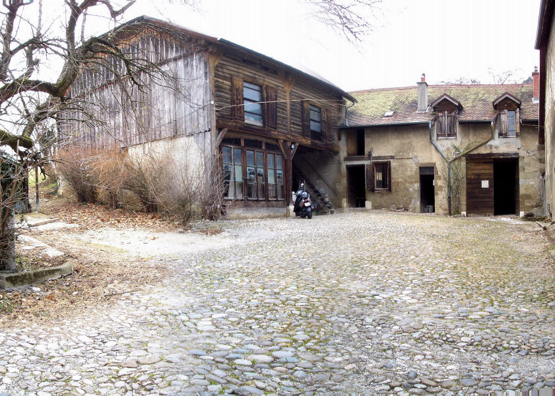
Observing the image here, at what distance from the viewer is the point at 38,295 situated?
516 cm

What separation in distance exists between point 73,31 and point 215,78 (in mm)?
8303

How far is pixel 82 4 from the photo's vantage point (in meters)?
7.25

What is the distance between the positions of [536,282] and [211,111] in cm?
1155

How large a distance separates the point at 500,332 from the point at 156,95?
51.0ft

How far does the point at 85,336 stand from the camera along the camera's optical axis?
13.2ft

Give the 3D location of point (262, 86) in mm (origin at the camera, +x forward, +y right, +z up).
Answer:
(17422, -620, 4569)

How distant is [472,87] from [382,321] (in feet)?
81.4

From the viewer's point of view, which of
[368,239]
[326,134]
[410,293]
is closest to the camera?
[410,293]

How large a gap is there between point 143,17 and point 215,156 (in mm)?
5613

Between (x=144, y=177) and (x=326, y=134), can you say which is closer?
(x=144, y=177)

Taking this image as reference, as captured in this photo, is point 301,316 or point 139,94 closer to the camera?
point 301,316

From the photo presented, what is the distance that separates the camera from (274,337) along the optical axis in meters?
4.07

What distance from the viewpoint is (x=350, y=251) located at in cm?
880

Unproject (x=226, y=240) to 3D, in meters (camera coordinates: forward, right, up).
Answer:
(10.69, -1.29, -1.07)

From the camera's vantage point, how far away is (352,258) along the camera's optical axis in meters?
7.93

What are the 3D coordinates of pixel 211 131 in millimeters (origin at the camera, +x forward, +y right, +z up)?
(14844, -2297, 2308)

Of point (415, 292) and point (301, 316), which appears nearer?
point (301, 316)

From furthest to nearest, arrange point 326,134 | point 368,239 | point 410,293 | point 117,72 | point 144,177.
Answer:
point 326,134 > point 144,177 > point 368,239 > point 117,72 > point 410,293

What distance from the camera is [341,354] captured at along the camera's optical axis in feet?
12.0

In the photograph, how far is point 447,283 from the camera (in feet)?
19.4

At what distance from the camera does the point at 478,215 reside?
2203 centimetres

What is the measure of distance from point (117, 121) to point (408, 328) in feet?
54.5
